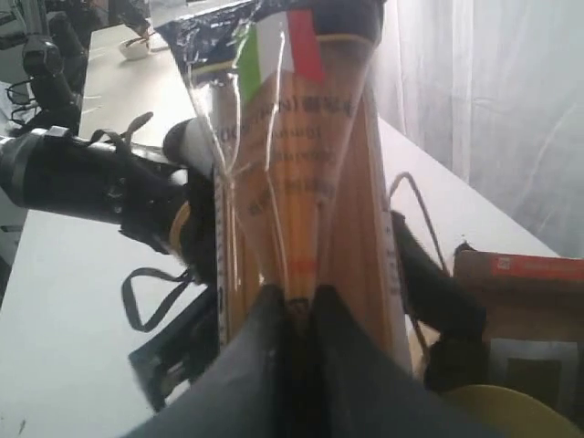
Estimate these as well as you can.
Input: Is the spot at x=260, y=416 or is the spaghetti pack at x=292, y=164 the farther one from the camera?
Output: Looks like the spaghetti pack at x=292, y=164.
Input: Compared to the spot at x=550, y=114, how much farther from the lens is the spot at x=86, y=126?
Output: Just about 61.5 cm.
Input: I'd like the distance from the camera to the spot at x=298, y=147.
Output: It's about 11.4 cm away.
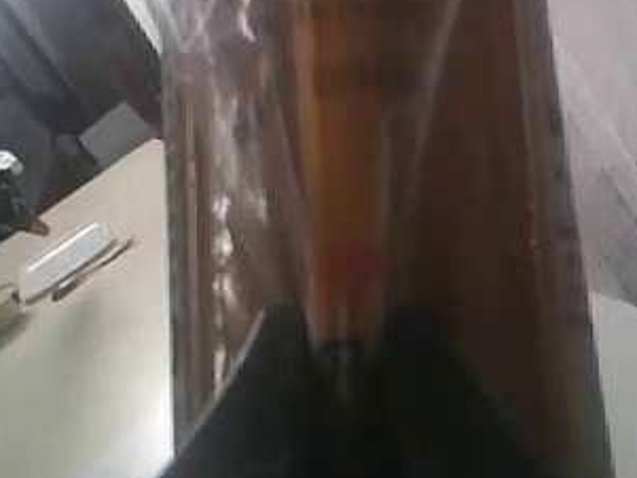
Input: Is the spot at x=121, y=409 or is the spot at x=417, y=278 the farther one from the camera?
Output: Looks like the spot at x=121, y=409.
Input: Compared to the spot at x=405, y=396, how much farther from the lens is the spot at x=468, y=326?
Output: Just about 2.7 cm.
Input: I'd like the distance from the camera to the pack at x=362, y=70.
Output: It's about 11.1 cm away.
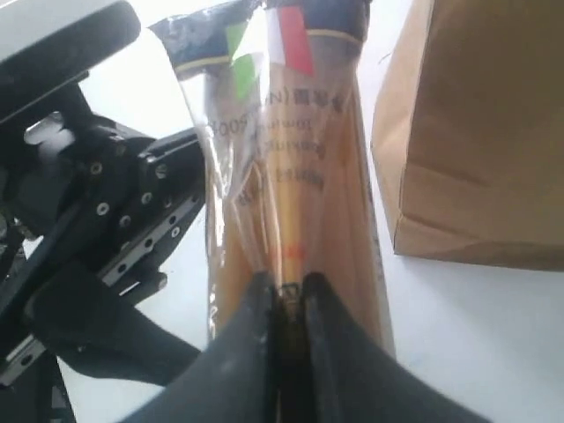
Input: Is the pack at x=282, y=194 or is the spot at x=332, y=332 the farther one from the camera?
Output: Looks like the pack at x=282, y=194.
Input: Compared to the spot at x=351, y=286, how much farther from the lens is the spot at x=543, y=348?
Output: Just about 19.0 cm.
Input: I'd like the distance from the camera to the spot at x=376, y=57.
Output: It's about 47.5 cm away.
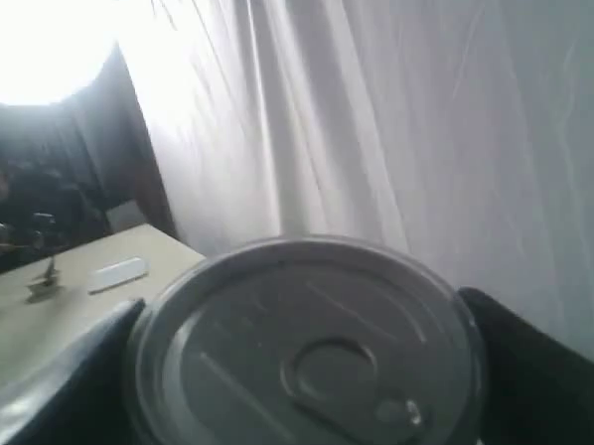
Input: Is the spot at x=571, y=269 or is the spot at x=240, y=300 the farther one from the camera?
Output: Looks like the spot at x=571, y=269.
Input: I'd like the distance from the camera to the spot at x=412, y=78.
Output: It's about 63.9 cm away.
